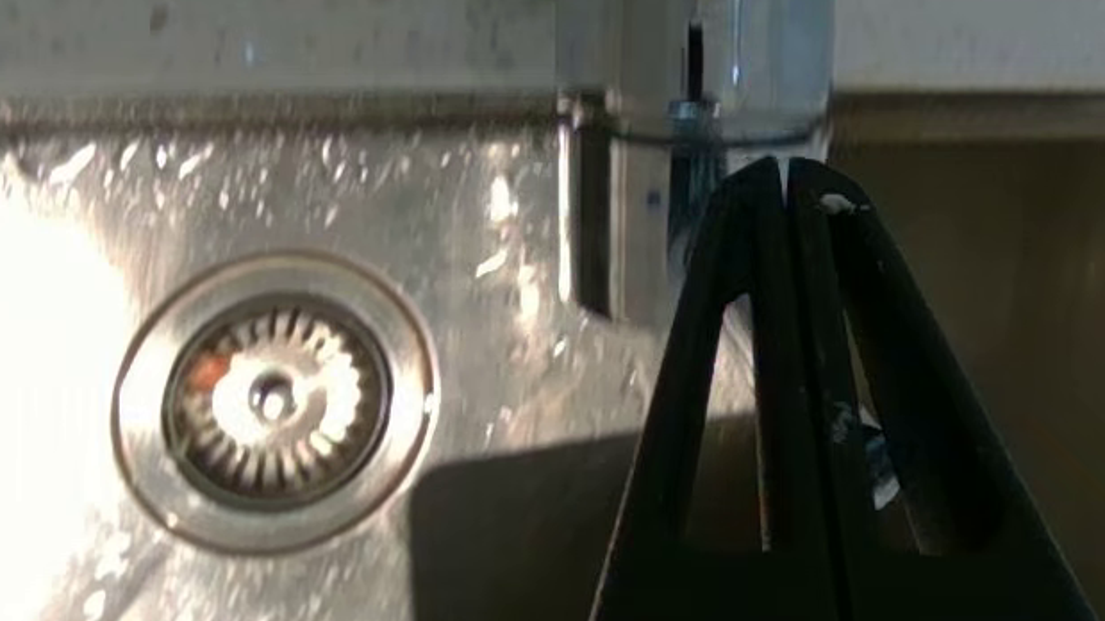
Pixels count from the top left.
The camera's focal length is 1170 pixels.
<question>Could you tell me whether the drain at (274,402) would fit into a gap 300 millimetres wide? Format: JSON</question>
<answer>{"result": true}</answer>
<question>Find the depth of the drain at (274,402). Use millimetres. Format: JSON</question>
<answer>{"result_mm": 416}</answer>
